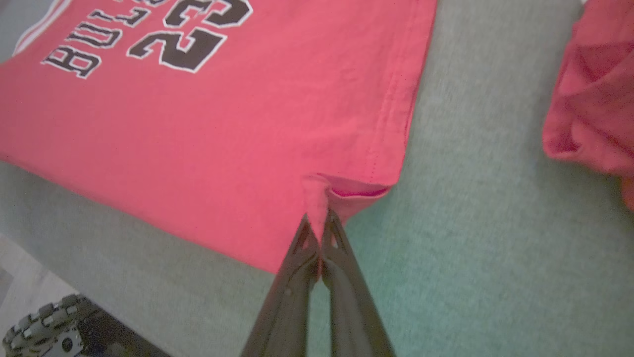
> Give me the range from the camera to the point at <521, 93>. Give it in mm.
~156 mm
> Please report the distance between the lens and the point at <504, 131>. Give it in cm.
~15.2 cm
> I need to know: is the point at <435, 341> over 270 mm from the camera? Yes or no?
No
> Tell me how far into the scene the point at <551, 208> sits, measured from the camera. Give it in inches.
~5.5 in
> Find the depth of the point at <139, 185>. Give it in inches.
~7.0 in
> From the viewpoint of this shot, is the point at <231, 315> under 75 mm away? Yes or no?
No
